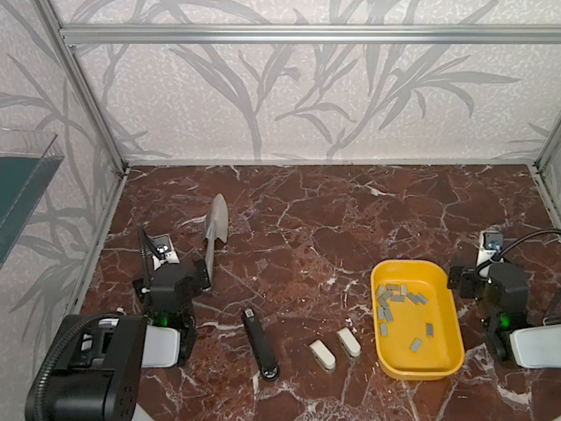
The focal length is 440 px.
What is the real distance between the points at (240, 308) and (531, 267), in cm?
67.6
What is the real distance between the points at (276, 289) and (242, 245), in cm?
14.5
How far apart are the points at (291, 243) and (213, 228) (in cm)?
19.1
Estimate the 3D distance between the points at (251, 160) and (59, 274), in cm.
55.7
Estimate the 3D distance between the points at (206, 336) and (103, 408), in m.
0.48
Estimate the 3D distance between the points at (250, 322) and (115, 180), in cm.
64.2
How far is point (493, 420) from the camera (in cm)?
81.7
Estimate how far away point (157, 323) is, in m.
0.75
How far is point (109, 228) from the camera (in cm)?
110.4
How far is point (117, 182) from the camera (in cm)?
126.0
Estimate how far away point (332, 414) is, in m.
0.83
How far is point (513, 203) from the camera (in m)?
1.16
